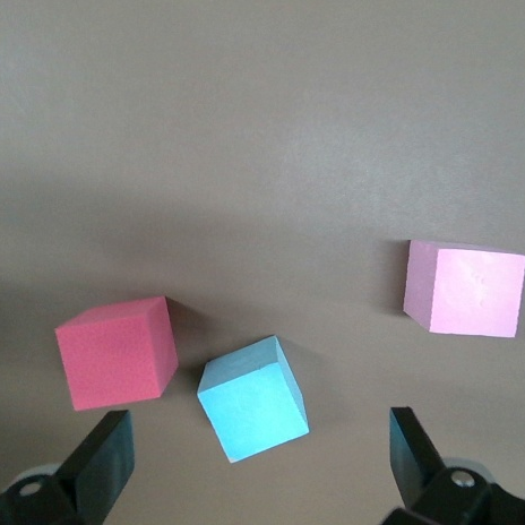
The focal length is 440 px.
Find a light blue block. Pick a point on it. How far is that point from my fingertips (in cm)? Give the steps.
Where the fingertips would meet: pixel (262, 414), depth ≈ 16.4 cm
Light blue block: pixel (252, 397), depth ≈ 29.8 cm
Ahead = object depth − fingertip depth = 29.8 − 16.4 = 13.4 cm
Right of the fingertips ≈ -1.5 cm
Down from the fingertips ≈ 3.7 cm
Distance = √(ahead² + right² + down²) = √(13.4² + (-1.5)² + 3.7²) = 14.0 cm
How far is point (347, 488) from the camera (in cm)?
37.7
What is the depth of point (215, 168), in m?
0.337
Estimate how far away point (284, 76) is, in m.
0.330
